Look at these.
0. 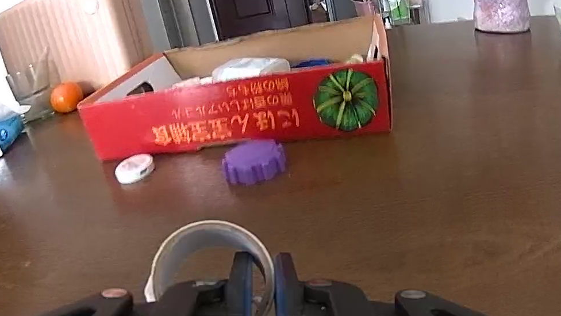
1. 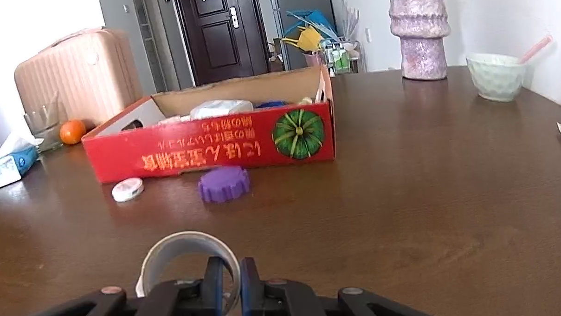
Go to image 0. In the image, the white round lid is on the left.
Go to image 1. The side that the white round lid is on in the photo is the left.
